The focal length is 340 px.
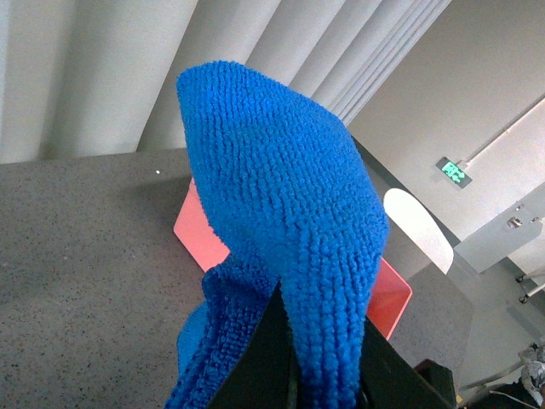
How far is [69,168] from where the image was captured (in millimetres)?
492

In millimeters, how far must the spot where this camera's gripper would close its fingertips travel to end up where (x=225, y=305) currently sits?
33

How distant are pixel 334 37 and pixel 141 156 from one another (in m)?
0.45

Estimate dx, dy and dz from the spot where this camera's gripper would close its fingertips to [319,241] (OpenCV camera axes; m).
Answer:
(0.002, -0.014, -0.027)

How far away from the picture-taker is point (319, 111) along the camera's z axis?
126mm

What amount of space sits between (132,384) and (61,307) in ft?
0.36

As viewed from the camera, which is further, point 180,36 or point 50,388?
point 180,36

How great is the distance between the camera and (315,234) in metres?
0.08

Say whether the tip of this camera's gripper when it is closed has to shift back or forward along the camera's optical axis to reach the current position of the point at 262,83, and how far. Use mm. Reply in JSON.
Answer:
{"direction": "forward", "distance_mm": 25}

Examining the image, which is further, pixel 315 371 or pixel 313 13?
pixel 313 13

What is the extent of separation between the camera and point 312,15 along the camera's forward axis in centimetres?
58.2

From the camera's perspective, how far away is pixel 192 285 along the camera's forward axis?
1.520ft

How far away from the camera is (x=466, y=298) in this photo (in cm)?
91.9

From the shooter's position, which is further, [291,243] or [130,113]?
[130,113]

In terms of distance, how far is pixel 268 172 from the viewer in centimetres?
9.3

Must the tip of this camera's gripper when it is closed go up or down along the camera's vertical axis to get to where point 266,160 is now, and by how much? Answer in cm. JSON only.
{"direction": "up", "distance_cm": 3.5}

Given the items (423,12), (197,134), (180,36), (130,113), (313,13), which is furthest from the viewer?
(423,12)

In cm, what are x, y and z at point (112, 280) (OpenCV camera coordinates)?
(-19.1, 8.5, 40.6)

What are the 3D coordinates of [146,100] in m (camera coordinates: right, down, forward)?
(-0.185, -0.161, 0.500)

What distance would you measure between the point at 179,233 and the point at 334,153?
42.4 centimetres

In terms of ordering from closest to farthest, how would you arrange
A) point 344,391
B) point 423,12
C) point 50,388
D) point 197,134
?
point 344,391 → point 197,134 → point 50,388 → point 423,12

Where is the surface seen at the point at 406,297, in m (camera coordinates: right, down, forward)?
(0.212, 0.139, 0.534)

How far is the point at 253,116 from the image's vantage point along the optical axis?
113 millimetres

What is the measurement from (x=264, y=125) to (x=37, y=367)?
335 millimetres

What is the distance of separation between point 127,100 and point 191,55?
12.1 centimetres

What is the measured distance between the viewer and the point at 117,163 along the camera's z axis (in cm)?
55.3

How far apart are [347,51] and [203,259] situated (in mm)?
575
